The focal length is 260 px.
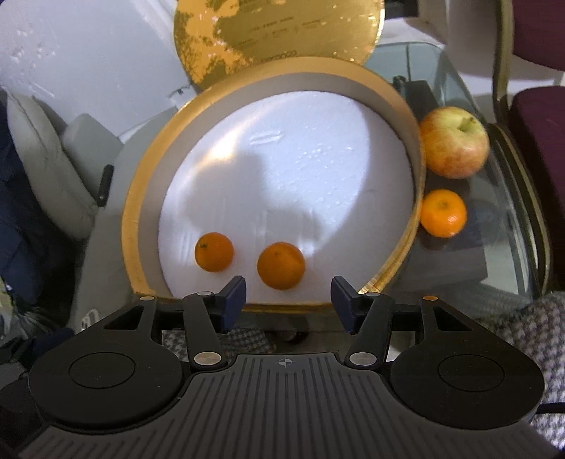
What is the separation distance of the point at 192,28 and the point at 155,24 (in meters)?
0.091

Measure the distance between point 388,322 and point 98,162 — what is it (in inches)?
30.52

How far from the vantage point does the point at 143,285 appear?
0.885 ft

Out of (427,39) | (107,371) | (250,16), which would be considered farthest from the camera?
(427,39)

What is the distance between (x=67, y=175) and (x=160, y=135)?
1.175 ft

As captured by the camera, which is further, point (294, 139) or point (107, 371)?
point (294, 139)

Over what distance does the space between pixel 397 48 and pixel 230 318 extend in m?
0.536

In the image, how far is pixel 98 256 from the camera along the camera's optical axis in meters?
0.419

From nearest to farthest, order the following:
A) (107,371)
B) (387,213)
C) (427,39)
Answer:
(107,371) → (387,213) → (427,39)

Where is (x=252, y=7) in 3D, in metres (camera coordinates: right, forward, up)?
(-0.059, 0.317, 0.351)

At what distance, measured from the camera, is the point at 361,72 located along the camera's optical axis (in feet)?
0.876

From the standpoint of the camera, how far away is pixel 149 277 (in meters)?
0.296

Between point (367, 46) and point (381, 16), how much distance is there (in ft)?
0.197

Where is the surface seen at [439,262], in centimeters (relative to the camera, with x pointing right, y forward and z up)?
(15.7, 24.1, -4.0)

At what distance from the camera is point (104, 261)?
1.321 ft

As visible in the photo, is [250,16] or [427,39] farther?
[427,39]

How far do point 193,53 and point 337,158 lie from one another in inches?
13.04

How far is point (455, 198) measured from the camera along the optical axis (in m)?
0.218

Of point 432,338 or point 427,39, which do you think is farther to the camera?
point 427,39

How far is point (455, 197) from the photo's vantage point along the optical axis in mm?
219

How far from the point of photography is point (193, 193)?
36.8 centimetres

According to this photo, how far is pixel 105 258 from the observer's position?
40.3cm

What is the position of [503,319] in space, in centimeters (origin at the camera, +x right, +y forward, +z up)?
(22.3, 19.3, -9.8)
